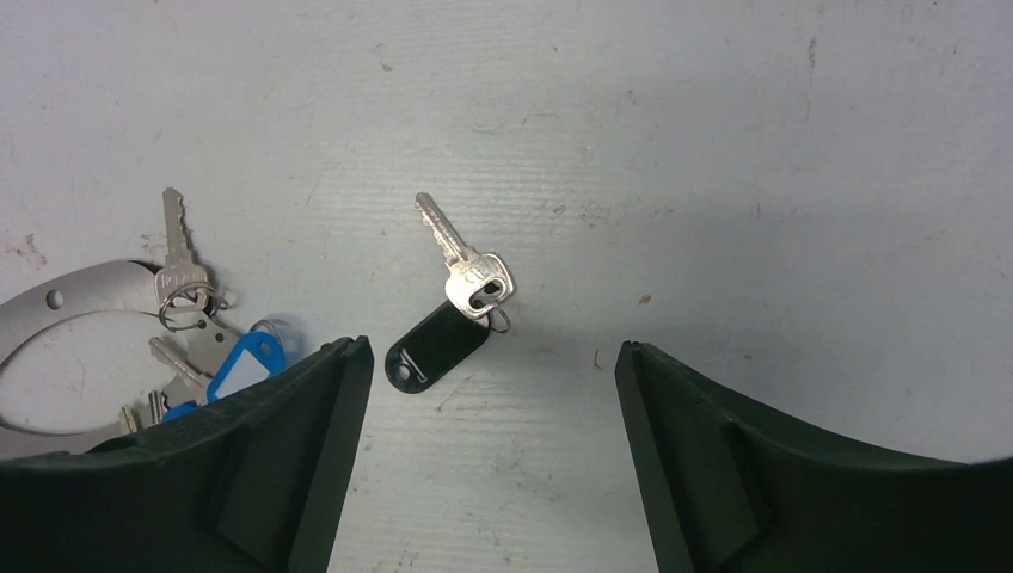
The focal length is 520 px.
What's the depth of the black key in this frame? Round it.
~0.20 m
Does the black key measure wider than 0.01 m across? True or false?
true
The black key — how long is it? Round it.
~0.04 m
